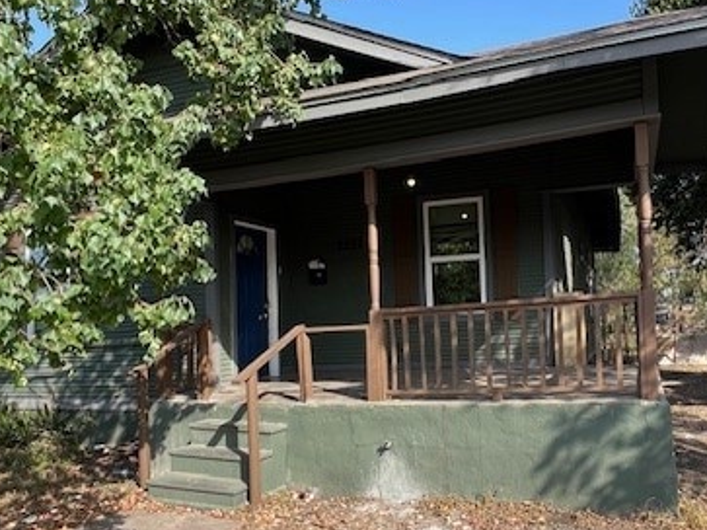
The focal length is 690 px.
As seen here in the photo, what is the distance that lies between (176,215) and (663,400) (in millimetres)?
3837

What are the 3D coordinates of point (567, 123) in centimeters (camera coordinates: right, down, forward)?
(185, -120, 586)

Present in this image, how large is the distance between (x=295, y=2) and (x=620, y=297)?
184 inches

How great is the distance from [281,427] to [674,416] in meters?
5.65

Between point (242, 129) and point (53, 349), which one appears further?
point (242, 129)

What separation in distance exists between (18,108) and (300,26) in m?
4.54

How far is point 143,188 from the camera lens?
4075 mm

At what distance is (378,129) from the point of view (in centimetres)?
672

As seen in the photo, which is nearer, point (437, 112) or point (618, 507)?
point (618, 507)

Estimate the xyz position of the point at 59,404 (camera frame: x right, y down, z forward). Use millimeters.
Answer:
(-3797, 1830, 9119)

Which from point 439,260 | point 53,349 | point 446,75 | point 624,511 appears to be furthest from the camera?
point 439,260

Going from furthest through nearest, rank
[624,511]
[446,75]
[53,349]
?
[446,75]
[624,511]
[53,349]

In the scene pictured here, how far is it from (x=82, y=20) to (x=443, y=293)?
5.23m

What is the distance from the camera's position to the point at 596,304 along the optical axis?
213 inches

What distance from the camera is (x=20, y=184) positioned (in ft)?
12.8

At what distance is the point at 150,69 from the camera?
9.28 metres

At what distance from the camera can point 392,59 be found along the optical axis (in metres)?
7.60

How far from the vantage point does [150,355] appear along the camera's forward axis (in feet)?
14.8

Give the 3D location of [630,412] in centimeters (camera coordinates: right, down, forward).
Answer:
(215, 114, 511)

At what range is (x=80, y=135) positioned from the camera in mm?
3894

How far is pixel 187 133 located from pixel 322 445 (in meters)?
2.96

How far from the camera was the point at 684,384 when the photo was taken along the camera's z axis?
12720mm

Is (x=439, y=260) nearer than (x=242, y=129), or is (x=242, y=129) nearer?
(x=242, y=129)
